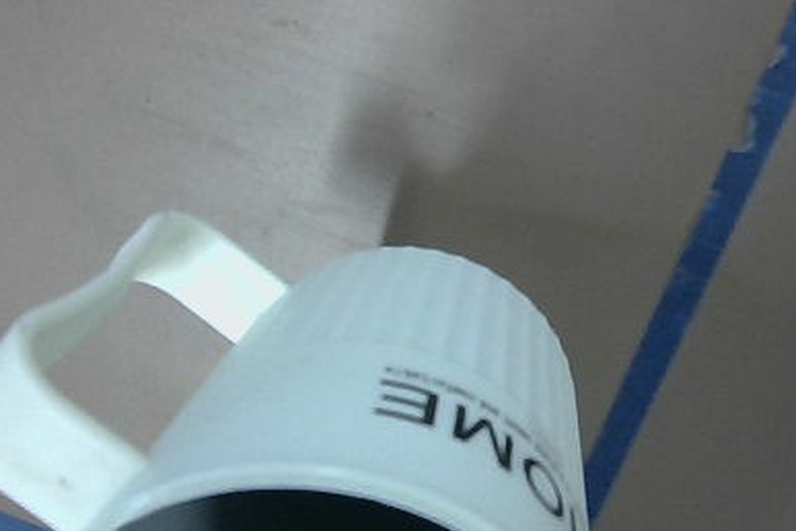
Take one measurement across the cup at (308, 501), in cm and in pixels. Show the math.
Actual size ≈ 8.5 cm
Endpoints: (24, 504), (583, 499)
Size in pixels = √((583 - 24)² + (504 - 499)²) = 559 px
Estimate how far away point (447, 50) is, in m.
0.238
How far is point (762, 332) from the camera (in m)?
0.250
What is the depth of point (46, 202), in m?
0.268
